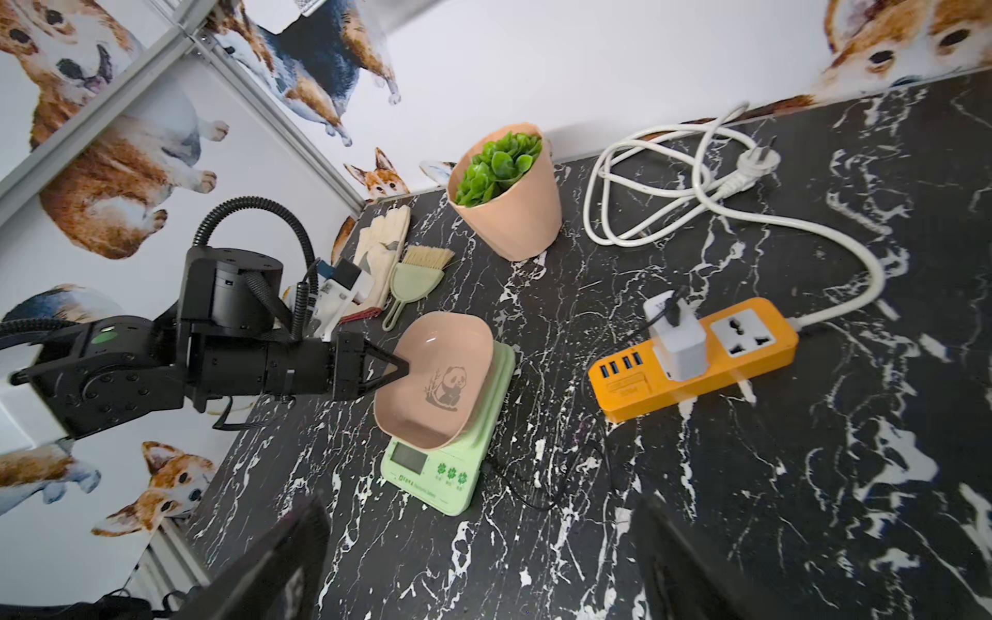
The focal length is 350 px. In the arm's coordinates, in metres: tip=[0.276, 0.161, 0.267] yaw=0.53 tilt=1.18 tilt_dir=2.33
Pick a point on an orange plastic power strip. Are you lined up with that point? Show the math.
Orange plastic power strip: pixel (635, 390)
Spot straight below the gripper: (645, 571)
Gap right in the picture ≈ 0.030 m (as if seen from straight overhead; perspective puts the point's pixel left of the landing spot)
Gap up in the picture ≈ 0.122 m
Picture right, in the arm's axes = (cos(yaw), sin(yaw)) = (cos(0.53), sin(0.53)) = (0.863, 0.506)
Picture up, in the arm's axes = (-sin(yaw), cos(yaw)) = (-0.506, 0.863)
Move = gap right × picture right + gap up × picture up = 0.030 × (0.863, 0.506) + 0.122 × (-0.506, 0.863) = (-0.036, 0.120) m
New position = tip + move = (0.276, 0.161) + (-0.036, 0.120) = (0.240, 0.281) m
Distance to move = √((-0.036)² + 0.120²) = 0.125 m
Lined up (within 0.02 m)? 0.125 ≥ 0.02, so no
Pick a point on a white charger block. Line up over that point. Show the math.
White charger block: pixel (680, 343)
Spot straight below the gripper: (645, 571)
Gap right in the picture ≈ 0.072 m
Gap up in the picture ≈ 0.126 m
Picture right, in the arm's axes = (cos(yaw), sin(yaw)) = (cos(0.53), sin(0.53)) = (0.863, 0.506)
Picture up, in the arm's axes = (-sin(yaw), cos(yaw)) = (-0.506, 0.863)
Move = gap right × picture right + gap up × picture up = 0.072 × (0.863, 0.506) + 0.126 × (-0.506, 0.863) = (-0.002, 0.145) m
New position = tip + move = (0.276, 0.161) + (-0.002, 0.145) = (0.274, 0.306) m
Distance to move = √((-0.002)² + 0.145²) = 0.145 m
Lined up before moving (within 0.02 m)? 0.145 ≥ 0.02, so no
